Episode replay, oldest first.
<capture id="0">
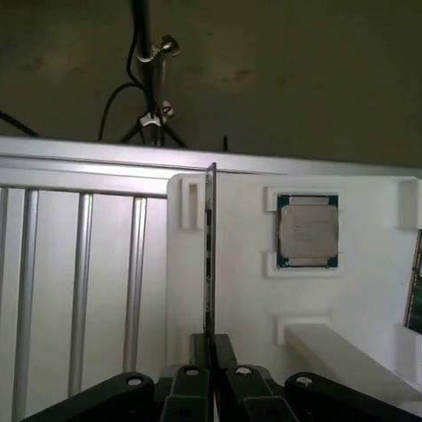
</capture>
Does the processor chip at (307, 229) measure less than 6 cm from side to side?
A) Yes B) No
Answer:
A
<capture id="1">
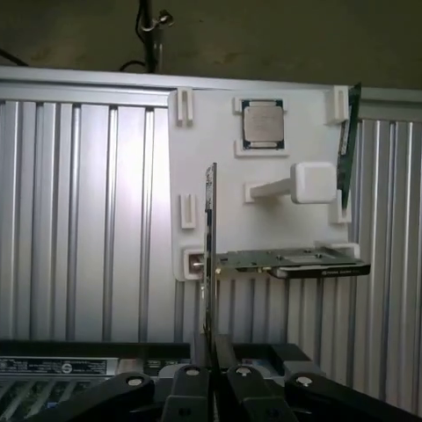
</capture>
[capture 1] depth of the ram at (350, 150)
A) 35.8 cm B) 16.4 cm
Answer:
A
